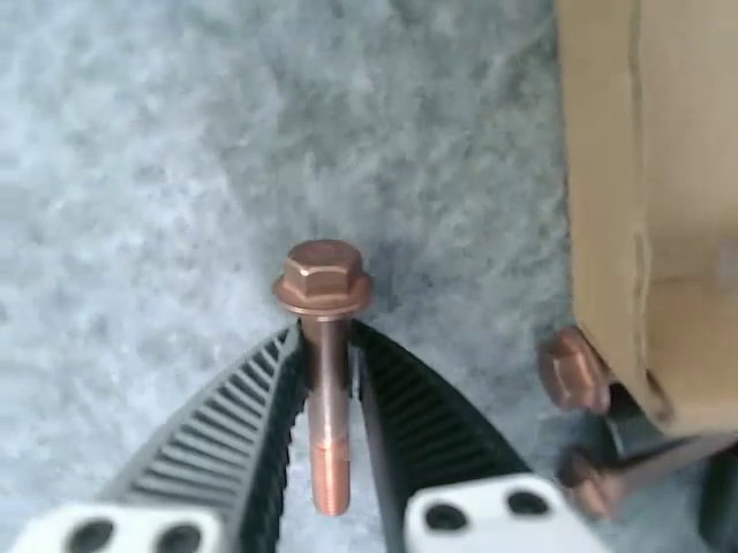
In the comparison between point 412,54 and point 201,320, the closer to the camera is point 412,54.
From the lens, point 330,324 is about 11.5 cm away.
distance from point 412,54 to point 602,444 is roughly 11.5 cm
